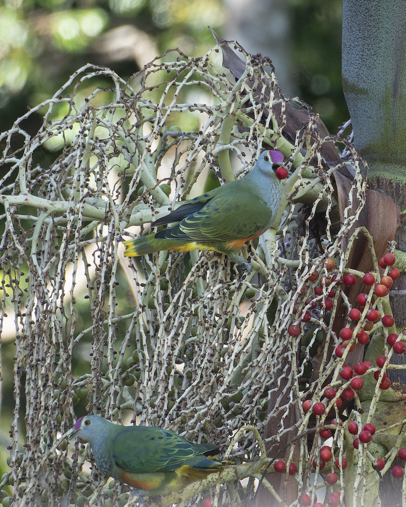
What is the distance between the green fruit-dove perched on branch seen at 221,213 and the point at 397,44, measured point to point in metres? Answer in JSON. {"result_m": 0.331}
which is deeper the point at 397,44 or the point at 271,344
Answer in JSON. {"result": "point at 397,44"}
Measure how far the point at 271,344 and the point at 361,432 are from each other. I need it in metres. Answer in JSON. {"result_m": 0.132}
